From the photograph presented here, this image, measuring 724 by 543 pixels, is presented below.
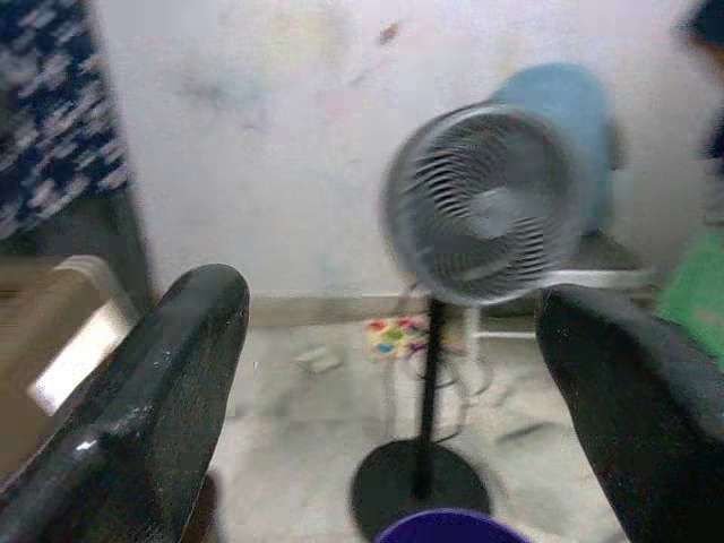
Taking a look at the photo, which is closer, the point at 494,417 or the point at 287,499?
the point at 287,499

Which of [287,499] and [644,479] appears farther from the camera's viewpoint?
[287,499]

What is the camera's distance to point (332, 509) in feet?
3.021

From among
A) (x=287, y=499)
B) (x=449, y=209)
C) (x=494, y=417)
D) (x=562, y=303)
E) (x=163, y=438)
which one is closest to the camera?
(x=163, y=438)

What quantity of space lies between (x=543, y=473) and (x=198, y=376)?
3.645 ft

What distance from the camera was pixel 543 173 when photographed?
57.9 cm

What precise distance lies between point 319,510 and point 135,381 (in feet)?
3.203

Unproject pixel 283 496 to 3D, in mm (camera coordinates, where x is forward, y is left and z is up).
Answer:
(947, 168, -461)

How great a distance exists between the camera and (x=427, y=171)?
550 millimetres

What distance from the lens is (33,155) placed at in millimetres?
848

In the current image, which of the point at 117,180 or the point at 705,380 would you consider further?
the point at 117,180

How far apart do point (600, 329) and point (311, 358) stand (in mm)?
1276

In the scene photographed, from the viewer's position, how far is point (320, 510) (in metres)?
0.918

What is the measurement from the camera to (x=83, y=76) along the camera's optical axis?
0.958 m

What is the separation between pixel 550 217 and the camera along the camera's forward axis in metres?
0.596

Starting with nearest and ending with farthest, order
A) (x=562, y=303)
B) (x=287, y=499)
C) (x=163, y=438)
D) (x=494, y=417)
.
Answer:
(x=163, y=438) < (x=562, y=303) < (x=287, y=499) < (x=494, y=417)

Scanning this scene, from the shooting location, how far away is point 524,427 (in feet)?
3.670

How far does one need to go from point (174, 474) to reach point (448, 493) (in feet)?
3.216

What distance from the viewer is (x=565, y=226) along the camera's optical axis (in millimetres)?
598

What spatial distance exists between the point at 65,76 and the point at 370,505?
105.9cm

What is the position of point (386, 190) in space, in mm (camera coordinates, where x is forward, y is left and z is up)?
(568, -26, 101)

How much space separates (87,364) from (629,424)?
35.7 centimetres

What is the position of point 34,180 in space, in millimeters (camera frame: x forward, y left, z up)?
(846, 609, 170)
